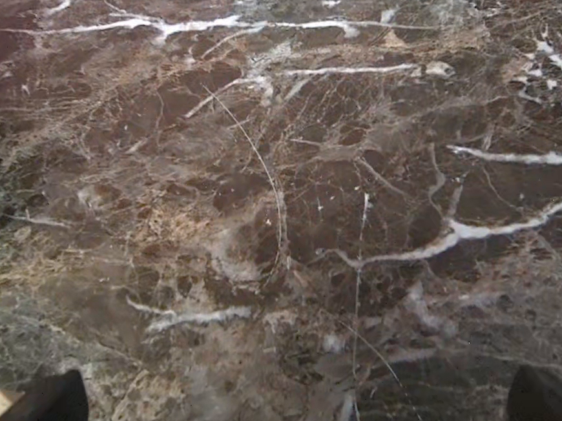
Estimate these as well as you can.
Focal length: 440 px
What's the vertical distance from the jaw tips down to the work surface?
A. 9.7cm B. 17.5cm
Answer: A
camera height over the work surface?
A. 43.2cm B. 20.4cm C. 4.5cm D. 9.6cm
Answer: B
